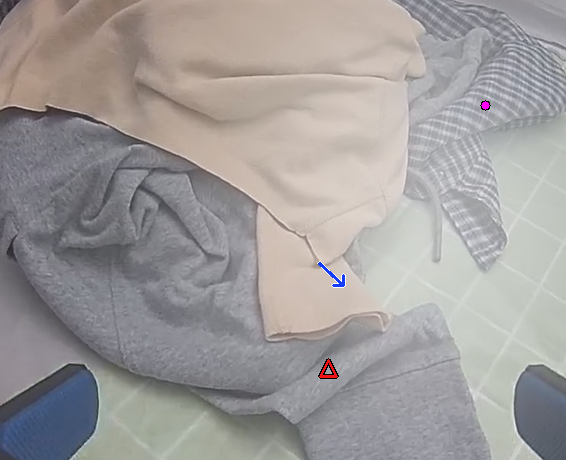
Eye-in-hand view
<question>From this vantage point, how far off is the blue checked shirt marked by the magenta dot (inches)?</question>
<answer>Looking through the camera, the blue checked shirt marked by the magenta dot is about 17.3in away.</answer>
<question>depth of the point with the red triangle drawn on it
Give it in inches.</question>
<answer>From the lens, the point with the red triangle drawn on it is about 12.5in away.</answer>
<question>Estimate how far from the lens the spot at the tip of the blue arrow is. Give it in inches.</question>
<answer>Relative to the camera, the spot at the tip of the blue arrow sits at a depth of 13.6in.</answer>
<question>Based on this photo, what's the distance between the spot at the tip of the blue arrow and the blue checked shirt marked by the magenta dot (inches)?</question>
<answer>The real-world distance between the spot at the tip of the blue arrow and the blue checked shirt marked by the magenta dot is approximately 7.5in.</answer>
